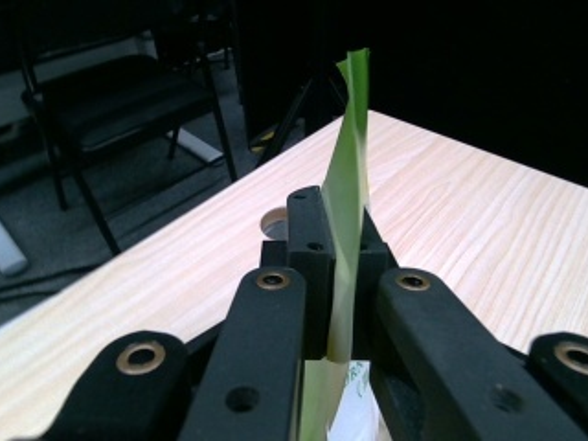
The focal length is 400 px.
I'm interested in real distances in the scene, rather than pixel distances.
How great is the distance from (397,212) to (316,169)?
10.5 cm

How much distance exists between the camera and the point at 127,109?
99.4 cm

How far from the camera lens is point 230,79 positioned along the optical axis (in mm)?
2137

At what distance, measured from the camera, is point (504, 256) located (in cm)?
35.1

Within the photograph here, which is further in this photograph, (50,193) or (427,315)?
(50,193)

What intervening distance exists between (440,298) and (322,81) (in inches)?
54.91

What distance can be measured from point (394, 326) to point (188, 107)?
107.7 centimetres

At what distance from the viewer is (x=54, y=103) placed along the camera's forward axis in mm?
1000

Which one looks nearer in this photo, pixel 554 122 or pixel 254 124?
pixel 554 122

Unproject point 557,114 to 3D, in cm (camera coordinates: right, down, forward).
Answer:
(42.1, -16.9, 63.2)

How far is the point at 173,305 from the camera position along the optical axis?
12.34 inches

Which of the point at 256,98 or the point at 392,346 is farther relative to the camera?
the point at 256,98

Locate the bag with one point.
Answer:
[346,184]

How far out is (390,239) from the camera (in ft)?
1.201

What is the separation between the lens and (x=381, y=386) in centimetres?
7.9

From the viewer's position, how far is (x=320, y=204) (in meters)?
0.109

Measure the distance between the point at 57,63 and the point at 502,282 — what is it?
4.352 ft

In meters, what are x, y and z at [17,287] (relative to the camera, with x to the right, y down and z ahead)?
(-0.789, 0.192, 1.129)
